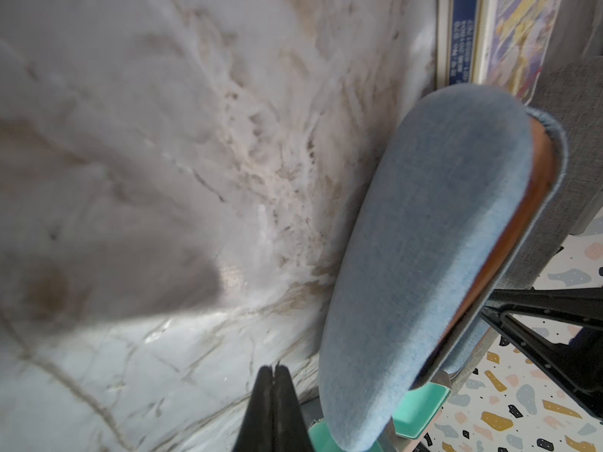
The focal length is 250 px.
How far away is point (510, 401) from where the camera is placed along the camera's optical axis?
662mm

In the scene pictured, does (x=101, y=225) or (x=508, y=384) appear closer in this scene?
(x=101, y=225)

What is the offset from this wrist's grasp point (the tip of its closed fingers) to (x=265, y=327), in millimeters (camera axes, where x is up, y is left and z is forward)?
(9, 7, 23)

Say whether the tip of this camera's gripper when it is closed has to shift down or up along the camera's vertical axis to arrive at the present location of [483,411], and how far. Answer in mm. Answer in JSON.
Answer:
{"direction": "down", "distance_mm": 398}

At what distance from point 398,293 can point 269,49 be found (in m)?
0.08

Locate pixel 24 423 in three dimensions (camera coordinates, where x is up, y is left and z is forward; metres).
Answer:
(-0.052, 0.077, 0.061)

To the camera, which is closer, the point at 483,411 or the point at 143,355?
the point at 143,355

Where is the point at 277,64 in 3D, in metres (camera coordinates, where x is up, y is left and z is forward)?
(0.040, 0.007, 0.068)

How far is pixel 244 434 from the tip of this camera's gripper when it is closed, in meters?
0.03

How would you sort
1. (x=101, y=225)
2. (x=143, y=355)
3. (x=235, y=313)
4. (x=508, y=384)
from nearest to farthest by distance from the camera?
1. (x=101, y=225)
2. (x=143, y=355)
3. (x=235, y=313)
4. (x=508, y=384)

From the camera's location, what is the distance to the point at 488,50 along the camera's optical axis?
0.320ft

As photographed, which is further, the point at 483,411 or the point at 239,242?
the point at 483,411

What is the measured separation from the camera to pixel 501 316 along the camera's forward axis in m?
0.19

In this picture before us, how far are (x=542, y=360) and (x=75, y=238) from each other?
0.26 metres

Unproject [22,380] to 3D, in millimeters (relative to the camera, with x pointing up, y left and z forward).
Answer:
(-37, 72, 56)

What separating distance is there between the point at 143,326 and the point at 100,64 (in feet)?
0.21

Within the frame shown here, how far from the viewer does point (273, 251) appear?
9.8 centimetres

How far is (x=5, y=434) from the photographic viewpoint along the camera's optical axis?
0.193 feet

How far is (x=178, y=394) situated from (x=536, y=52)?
8.08 inches

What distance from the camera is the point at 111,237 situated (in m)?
0.06

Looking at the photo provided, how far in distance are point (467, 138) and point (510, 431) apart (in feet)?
2.93

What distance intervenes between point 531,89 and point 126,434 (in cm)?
23.6

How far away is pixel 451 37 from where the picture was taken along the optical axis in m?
0.10

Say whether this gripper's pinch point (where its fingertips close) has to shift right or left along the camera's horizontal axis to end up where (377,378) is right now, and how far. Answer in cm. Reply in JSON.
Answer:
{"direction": "right", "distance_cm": 3.9}

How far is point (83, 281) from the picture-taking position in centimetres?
5.7

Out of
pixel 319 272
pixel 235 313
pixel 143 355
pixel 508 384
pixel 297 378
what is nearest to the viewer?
pixel 143 355

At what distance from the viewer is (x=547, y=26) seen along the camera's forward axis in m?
0.12
